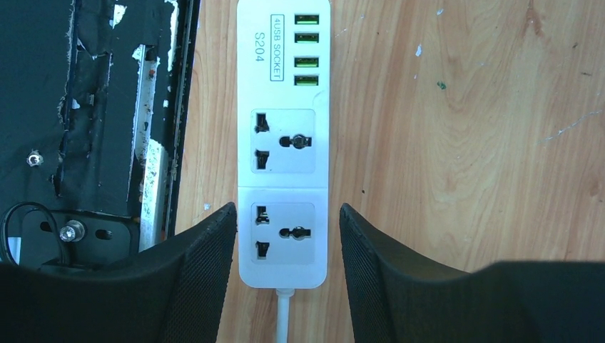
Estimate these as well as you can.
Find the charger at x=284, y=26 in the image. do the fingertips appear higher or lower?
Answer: The fingertips are lower in the image.
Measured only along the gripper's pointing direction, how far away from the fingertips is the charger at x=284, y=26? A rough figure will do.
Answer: About 8 cm along the axis.
